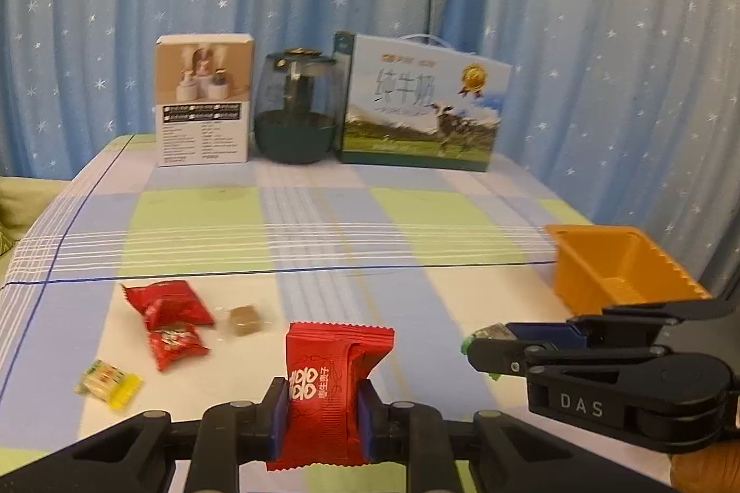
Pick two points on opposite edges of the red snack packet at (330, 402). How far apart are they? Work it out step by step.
Actual size ≈ 5.4 cm
Opposite edges: (321, 462), (342, 324)
Size in pixels = √((342 − 321)² + (462 − 324)²) = 140 px
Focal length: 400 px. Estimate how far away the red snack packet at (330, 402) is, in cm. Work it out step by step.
Distance from the camera = focal length × actual size / size in pixels = 400 × 5.4 / 140 = 15.4 cm
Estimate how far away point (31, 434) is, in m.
0.198
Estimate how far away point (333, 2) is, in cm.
69.5
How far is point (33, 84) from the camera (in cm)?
77.1
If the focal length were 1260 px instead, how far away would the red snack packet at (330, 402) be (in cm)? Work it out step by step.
Distance from the camera = focal length × actual size / size in pixels = 1260 × 5.4 / 140 = 48.6 cm
